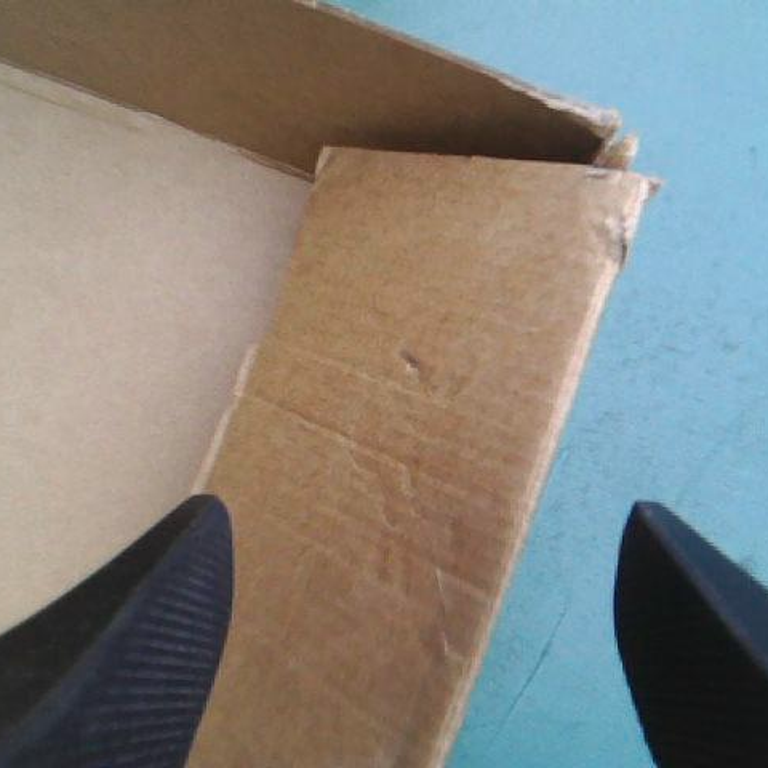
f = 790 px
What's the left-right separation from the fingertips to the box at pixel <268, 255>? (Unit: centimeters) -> 5.2 to the left
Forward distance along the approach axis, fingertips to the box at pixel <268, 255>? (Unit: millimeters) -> 159
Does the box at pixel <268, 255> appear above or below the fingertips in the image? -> above
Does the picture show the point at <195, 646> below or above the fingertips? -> below
